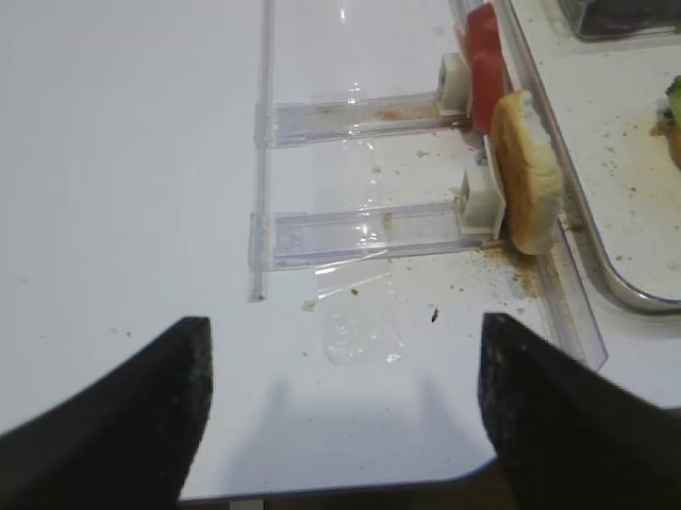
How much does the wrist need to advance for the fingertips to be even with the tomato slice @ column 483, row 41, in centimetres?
24.6 centimetres

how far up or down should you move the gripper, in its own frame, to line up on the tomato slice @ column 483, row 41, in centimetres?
up: 6.1 centimetres

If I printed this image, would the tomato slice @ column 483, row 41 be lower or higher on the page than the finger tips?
higher

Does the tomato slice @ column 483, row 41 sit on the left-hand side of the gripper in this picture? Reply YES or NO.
NO

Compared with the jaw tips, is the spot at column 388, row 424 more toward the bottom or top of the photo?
bottom

